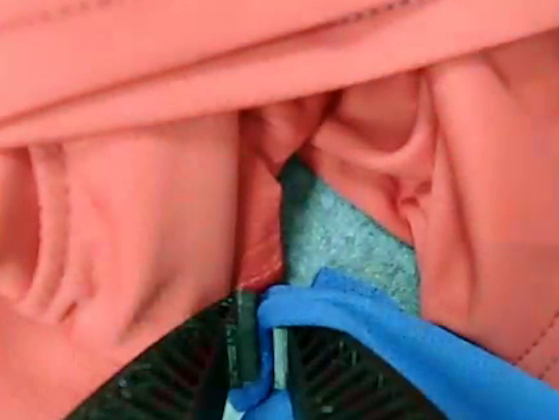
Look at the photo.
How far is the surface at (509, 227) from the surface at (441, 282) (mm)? Around 17 millimeters, point to point.
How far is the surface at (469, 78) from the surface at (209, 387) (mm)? Around 69 millimeters, point to point.
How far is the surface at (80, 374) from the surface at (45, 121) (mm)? Around 44 millimeters, point to point.
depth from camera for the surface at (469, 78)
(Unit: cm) It's about 10.4 centimeters away.
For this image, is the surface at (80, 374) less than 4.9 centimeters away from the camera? No
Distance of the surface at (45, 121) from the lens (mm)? Around 91 millimeters.
